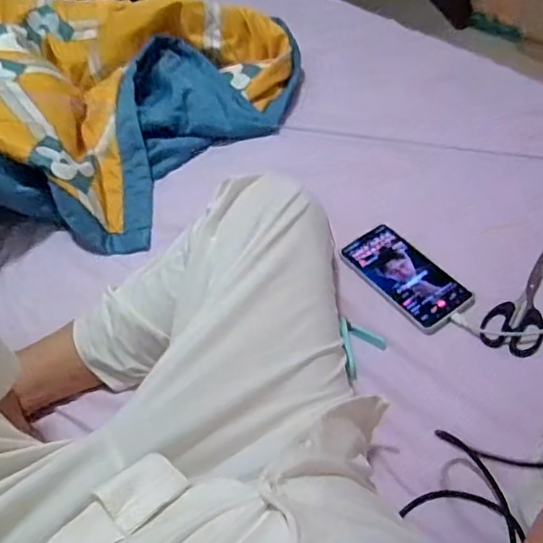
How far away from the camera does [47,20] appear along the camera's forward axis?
1056mm

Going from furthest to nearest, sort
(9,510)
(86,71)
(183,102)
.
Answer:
(86,71), (183,102), (9,510)

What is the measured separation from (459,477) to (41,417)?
1.460 feet

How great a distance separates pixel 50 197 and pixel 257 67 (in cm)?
38.1

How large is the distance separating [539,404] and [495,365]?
65 mm

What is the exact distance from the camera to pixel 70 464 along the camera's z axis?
363 millimetres

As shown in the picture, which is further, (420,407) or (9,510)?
(420,407)

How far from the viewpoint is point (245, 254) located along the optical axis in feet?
1.805

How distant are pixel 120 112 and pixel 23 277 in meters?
0.268

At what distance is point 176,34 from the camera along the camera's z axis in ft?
3.054

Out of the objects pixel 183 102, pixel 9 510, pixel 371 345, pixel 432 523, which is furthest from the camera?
pixel 183 102

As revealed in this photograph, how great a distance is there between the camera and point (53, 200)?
77.2 cm

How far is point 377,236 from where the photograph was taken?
690 millimetres

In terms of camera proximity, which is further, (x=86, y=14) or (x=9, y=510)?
(x=86, y=14)

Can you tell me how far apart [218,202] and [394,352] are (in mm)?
242

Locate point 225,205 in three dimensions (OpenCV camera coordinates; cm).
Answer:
(-4.4, -6.6, 59.8)

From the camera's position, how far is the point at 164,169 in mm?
868

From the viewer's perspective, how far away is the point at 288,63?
94.4 cm

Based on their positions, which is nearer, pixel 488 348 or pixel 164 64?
pixel 488 348

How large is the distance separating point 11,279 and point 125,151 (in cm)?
23.2

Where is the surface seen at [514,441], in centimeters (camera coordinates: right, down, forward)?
(22.6, 15.8, 46.7)

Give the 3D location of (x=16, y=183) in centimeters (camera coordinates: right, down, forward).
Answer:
(-30.5, -10.2, 75.6)

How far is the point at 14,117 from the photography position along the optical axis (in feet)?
2.525
